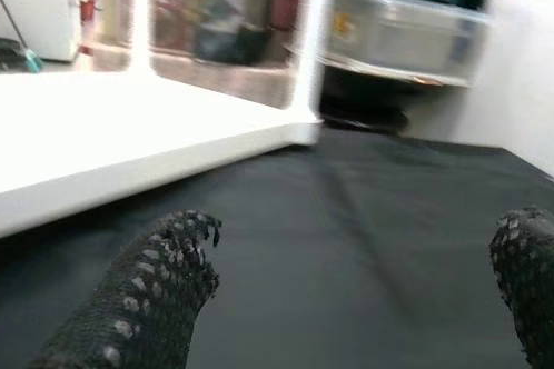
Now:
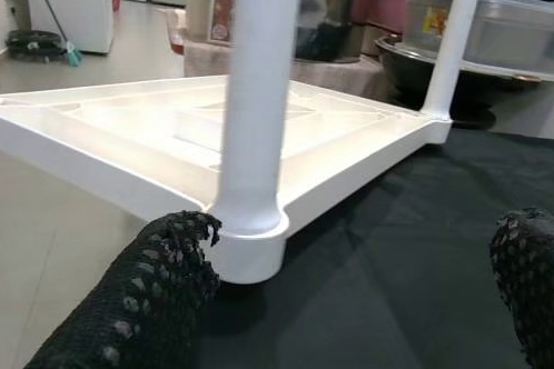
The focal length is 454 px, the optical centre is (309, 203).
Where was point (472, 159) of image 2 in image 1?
[340, 160]
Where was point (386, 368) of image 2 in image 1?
hidden
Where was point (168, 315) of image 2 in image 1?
on the gripper
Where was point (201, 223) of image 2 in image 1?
on the gripper
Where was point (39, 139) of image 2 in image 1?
out of view
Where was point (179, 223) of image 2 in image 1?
on the gripper
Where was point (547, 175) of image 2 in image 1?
[417, 176]
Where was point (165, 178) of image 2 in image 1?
out of view
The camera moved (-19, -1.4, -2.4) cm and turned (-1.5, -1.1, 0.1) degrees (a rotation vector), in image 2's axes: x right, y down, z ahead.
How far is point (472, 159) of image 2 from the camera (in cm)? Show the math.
In image 1: (340, 160)
Lens distortion: small
With the camera's turn undone = (340, 160) rotated by (1.5, 1.1, -0.1) degrees = (349, 148)
Parallax in x = 349 - 472 = -123 px
Pixels from centre = 349 - 309 = 40 px
Depth = (focal length * move right - pixels from centre * move ahead) / parallax = (454 * (-19) - 40 * (-2.4)) / (-123) = (-8626 - (-96)) / (-123) = -8530 / (-123) = 69.3 cm
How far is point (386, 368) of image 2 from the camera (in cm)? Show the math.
In image 1: hidden, so can't triangulate
Depth by eye: about 28.2 cm
